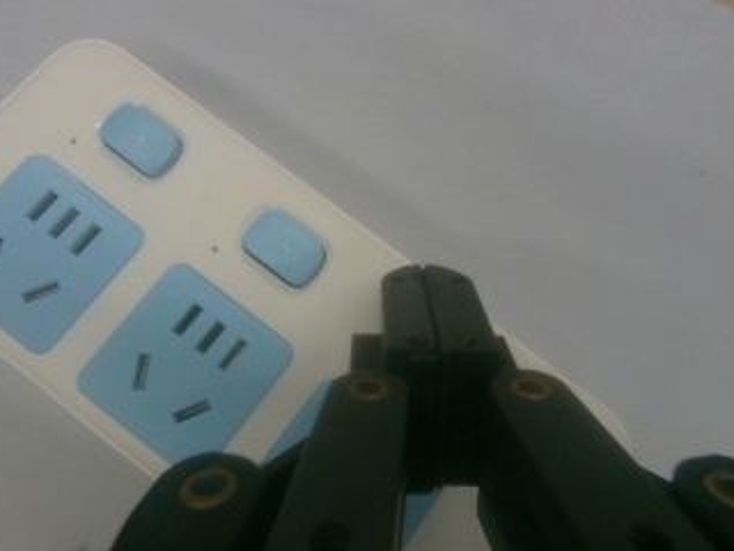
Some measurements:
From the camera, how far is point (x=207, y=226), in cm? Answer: About 11cm.
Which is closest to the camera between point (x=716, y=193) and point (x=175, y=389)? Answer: Point (x=175, y=389).
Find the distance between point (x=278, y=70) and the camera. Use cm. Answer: About 15cm.
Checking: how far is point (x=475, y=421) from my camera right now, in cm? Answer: About 8cm.
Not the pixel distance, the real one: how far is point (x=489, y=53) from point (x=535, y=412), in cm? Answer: About 13cm.
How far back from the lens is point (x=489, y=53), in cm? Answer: About 16cm.
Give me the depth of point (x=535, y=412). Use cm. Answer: About 7cm.
